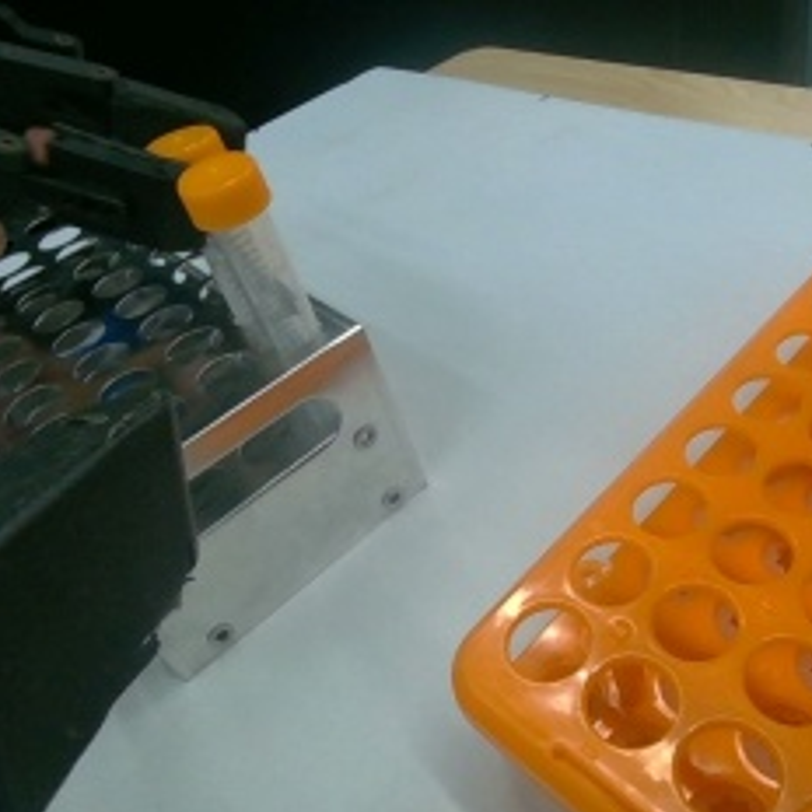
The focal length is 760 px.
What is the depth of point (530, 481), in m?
0.267
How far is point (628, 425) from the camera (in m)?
0.276
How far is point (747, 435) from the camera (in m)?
0.196
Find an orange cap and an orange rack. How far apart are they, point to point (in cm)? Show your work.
Orange cap: pixel (225, 187), depth ≈ 18.9 cm
Orange rack: pixel (740, 673), depth ≈ 15.2 cm
Difference in the image plane ≈ 15.9 cm
Depth difference = 18.9 - 15.2 = 3.7 cm
Distance = sqrt(difference in the image plane^2 + depth difference^2) = sqrt(15.9^2 + 3.7^2) = 16.3 cm
